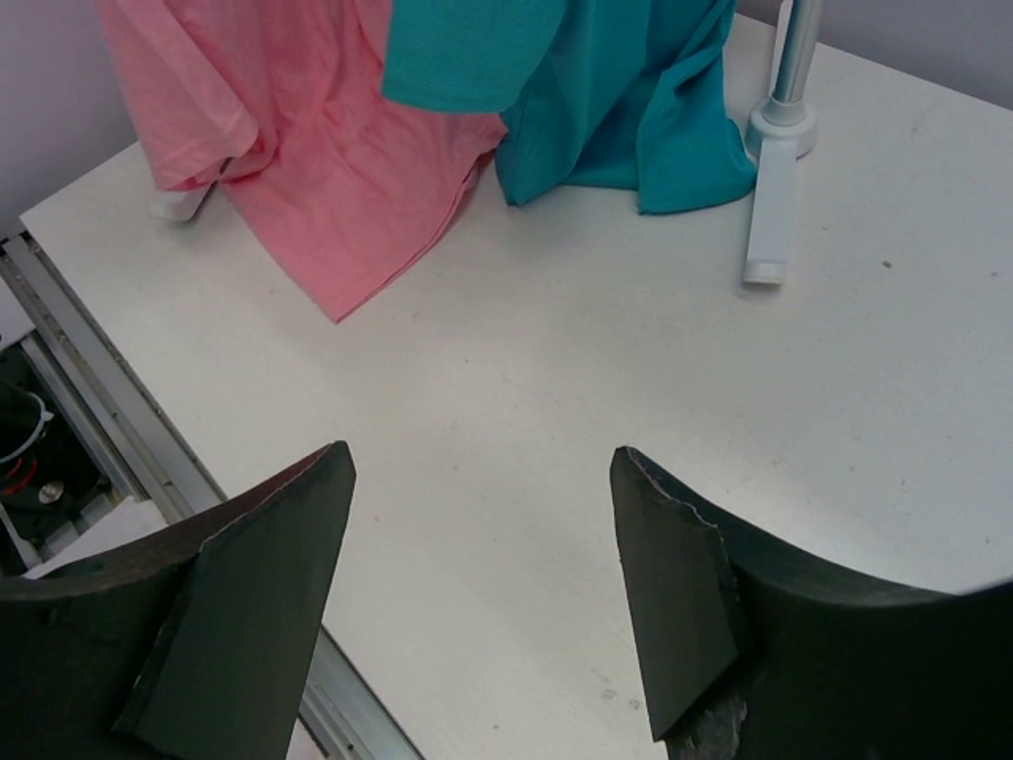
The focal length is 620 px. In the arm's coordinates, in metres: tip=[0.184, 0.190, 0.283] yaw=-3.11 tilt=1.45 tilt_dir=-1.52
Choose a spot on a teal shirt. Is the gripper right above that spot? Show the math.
Teal shirt: pixel (607, 87)
Going straight down, the gripper lands at: (562, 651)
Error right in the image ≈ 0.061 m
Error up in the image ≈ 0.406 m
Image right, in the arm's axes = (cos(yaw), sin(yaw)) = (cos(-3.11), sin(-3.11)) = (-1.000, -0.032)
Image up, in the arm's axes = (-sin(yaw), cos(yaw)) = (0.032, -1.000)
Move = error right * image right + error up * image up = 0.061 * (-1.000, -0.032) + 0.406 * (0.032, -1.000) = (-0.048, -0.408) m
Goal = tip + move = (0.184, 0.190) + (-0.048, -0.408) = (0.136, -0.218) m
Distance to move = sqrt((-0.048)^2 + (-0.408)^2) = 0.411 m
Lined up (within 0.02 m)? 0.411 >= 0.02, so no
